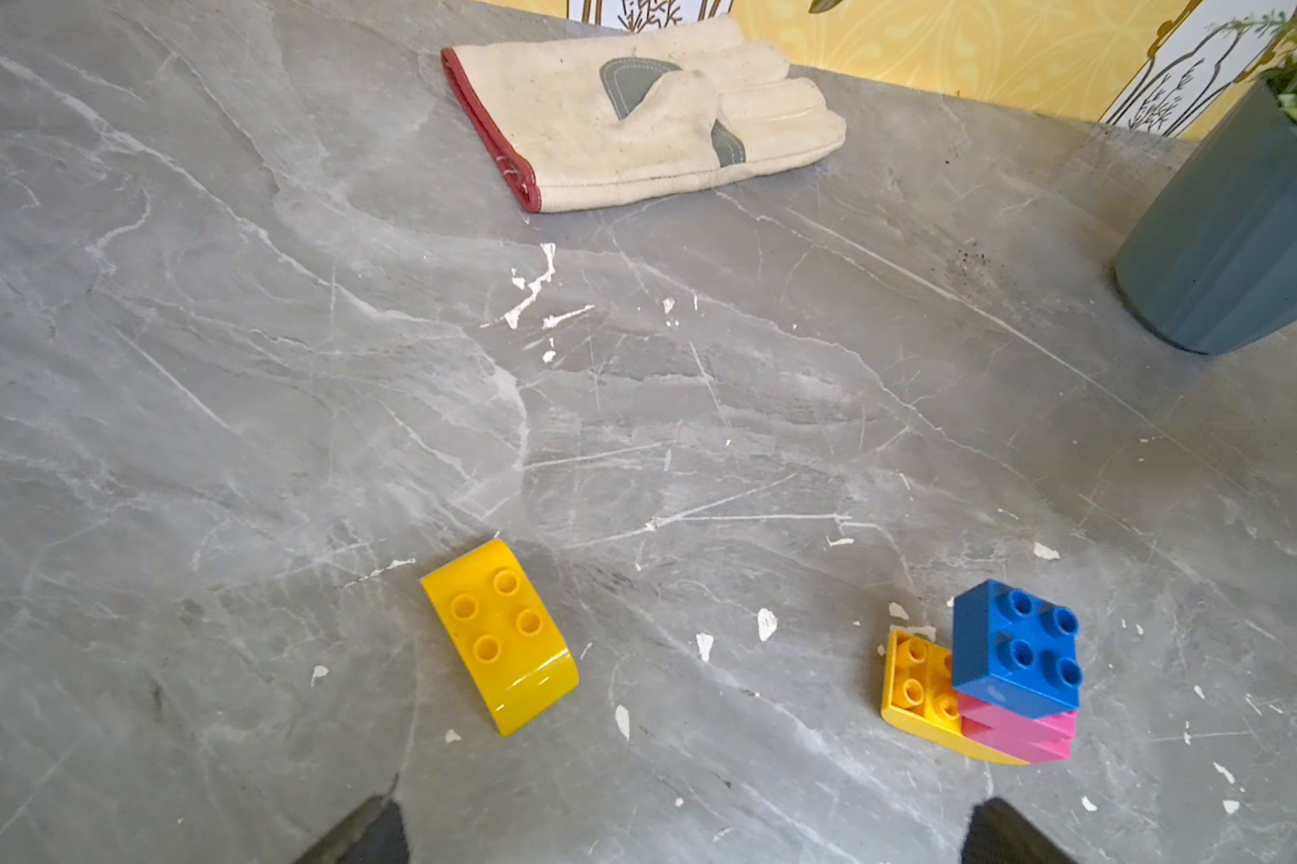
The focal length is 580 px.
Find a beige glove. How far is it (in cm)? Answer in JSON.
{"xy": [611, 120], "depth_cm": 35.9}
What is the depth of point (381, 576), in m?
0.220
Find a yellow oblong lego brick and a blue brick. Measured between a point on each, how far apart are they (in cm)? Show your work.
Yellow oblong lego brick: at (507, 638), depth: about 20.1 cm
Blue brick: at (1014, 632), depth: about 19.9 cm
Offset across the image: about 17.4 cm
Depth offset = 20.1 - 19.9 = 0.2 cm
Distance = sqrt(offset across the image^2 + depth offset^2) = sqrt(17.4^2 + 0.2^2) = 17.4 cm
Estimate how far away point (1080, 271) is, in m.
0.437
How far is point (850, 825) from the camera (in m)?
0.222
